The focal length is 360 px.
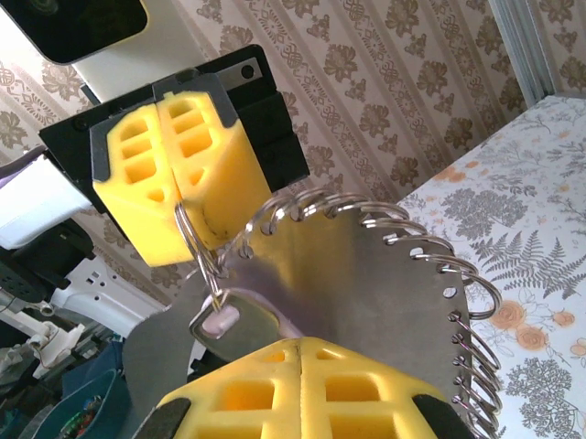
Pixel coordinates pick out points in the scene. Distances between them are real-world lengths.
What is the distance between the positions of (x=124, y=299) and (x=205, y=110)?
1.312ft

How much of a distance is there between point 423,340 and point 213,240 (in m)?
0.079

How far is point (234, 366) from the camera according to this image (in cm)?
7.5

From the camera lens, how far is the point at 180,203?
96mm

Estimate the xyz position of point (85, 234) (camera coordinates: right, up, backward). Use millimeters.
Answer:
(-264, -19, -445)

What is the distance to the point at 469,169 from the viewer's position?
0.684 metres

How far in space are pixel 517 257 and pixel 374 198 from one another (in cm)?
36.6

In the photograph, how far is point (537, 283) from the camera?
0.433 m

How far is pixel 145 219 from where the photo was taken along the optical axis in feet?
0.336

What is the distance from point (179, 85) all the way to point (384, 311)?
113 millimetres

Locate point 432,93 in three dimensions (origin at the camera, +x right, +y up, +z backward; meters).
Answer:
(0.283, 0.260, -0.735)

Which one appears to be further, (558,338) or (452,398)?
(558,338)

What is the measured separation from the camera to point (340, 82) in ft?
2.286

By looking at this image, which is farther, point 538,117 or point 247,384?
point 538,117

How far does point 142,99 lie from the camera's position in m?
0.149

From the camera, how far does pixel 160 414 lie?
0.192ft

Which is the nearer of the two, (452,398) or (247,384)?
(247,384)
